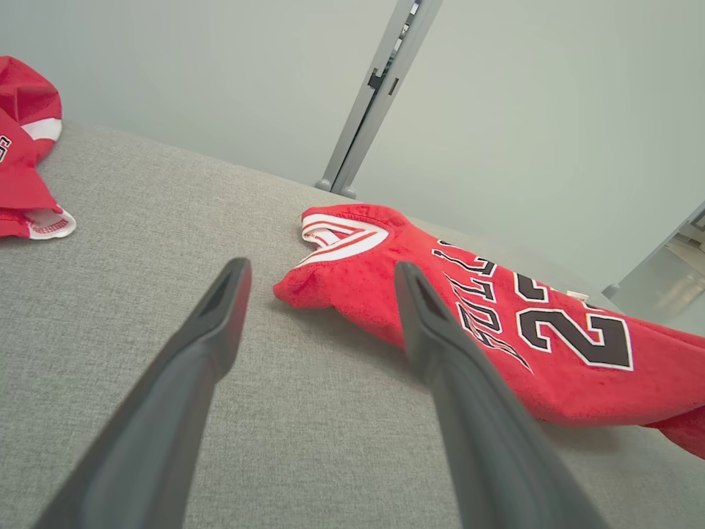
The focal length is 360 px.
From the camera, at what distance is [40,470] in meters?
0.140

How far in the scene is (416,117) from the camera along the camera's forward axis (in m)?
0.804

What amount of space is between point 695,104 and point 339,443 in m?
1.185

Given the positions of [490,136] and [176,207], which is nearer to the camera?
[176,207]

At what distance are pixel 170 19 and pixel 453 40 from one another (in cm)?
54.0

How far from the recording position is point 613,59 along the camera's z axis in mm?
801

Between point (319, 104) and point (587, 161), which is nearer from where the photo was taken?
point (319, 104)

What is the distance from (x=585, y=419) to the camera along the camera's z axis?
276 millimetres

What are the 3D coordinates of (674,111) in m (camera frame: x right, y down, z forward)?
(0.774, -0.369, 0.904)

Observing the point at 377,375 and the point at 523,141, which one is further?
the point at 523,141

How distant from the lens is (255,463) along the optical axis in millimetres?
186

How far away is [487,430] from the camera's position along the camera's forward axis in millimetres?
65

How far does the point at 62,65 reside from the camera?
588 millimetres

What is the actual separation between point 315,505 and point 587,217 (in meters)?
1.147

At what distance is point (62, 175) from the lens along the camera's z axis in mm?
274

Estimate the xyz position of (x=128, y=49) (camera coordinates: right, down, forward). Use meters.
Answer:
(-0.414, -0.400, 0.600)

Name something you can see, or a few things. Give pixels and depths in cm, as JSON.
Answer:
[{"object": "metal post", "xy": [378, 88], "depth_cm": 75.4}]

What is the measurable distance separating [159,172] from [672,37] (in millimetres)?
1063
